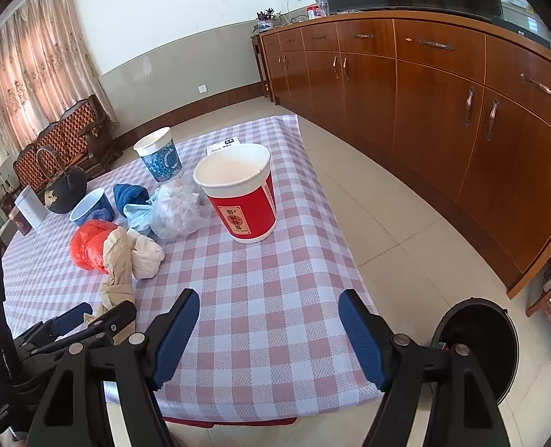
I need the actual distance from the spot at pixel (307, 128) to the spot at pixel (188, 167), not the on-screen one. Give it in m. Answer: 1.287 m
How much distance separates the camera from the spot at pixel (188, 167)? Give it in m. Answer: 0.385 m
The spot at pixel (292, 174) and the spot at pixel (436, 84): which one is nearer to the camera? Answer: the spot at pixel (292, 174)
